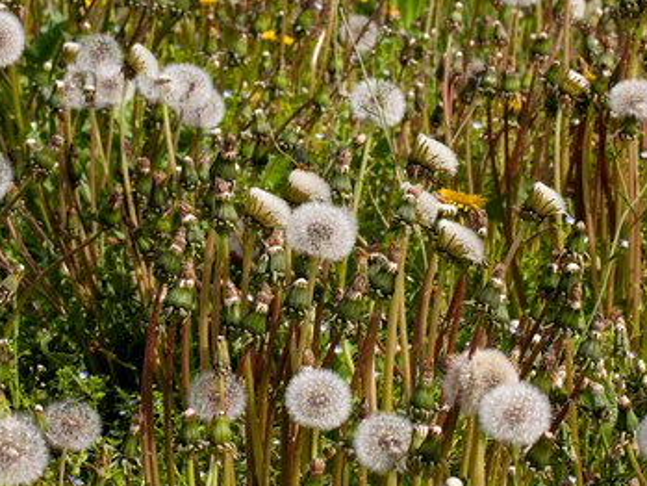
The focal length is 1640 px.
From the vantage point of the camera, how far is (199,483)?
2.49 metres

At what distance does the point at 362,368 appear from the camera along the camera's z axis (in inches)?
83.2

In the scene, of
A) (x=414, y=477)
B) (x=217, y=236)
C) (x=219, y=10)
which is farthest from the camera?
(x=219, y=10)

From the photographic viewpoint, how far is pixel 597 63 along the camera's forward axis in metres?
2.91

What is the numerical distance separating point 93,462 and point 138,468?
0.07m

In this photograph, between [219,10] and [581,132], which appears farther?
[219,10]

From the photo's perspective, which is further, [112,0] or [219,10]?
[219,10]

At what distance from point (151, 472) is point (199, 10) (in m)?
2.04

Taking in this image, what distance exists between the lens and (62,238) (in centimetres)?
296

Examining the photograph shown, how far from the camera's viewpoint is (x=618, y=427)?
7.09 ft

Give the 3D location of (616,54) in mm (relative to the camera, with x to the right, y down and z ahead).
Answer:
(608, -390, 3409)

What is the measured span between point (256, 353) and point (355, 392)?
0.58 feet

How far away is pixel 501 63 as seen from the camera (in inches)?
123

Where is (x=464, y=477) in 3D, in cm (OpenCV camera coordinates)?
(18, 30, 207)

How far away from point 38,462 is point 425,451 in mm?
435

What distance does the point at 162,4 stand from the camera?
3094mm

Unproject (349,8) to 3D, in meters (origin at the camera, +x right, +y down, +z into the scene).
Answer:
(0.06, -0.56, 3.90)

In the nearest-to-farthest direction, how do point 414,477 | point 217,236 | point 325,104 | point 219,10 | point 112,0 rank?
1. point 414,477
2. point 217,236
3. point 325,104
4. point 112,0
5. point 219,10

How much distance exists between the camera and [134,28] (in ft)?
11.7

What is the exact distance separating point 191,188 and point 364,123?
1.02 metres

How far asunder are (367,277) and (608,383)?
34 cm

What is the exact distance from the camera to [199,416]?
2028 millimetres

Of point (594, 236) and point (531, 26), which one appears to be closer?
point (594, 236)
